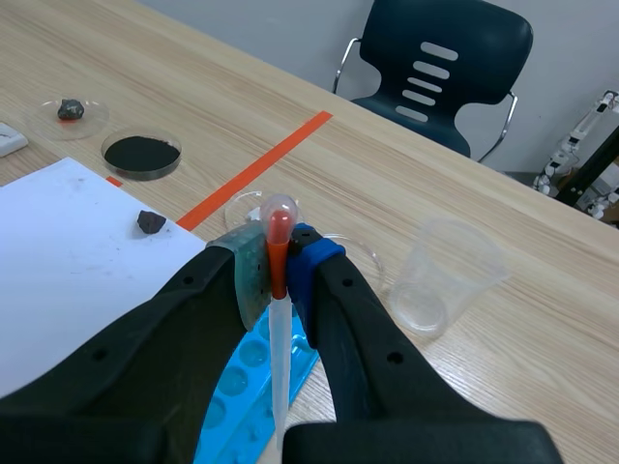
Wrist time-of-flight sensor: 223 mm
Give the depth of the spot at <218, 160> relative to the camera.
~48.0 centimeters
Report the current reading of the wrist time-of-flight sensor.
223 mm
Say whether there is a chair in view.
Yes, there is a dark chair behind the table.
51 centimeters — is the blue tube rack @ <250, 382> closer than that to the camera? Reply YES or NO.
YES
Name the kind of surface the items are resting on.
A light wood-grain tabletop
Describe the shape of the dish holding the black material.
The dish is round and shallow.
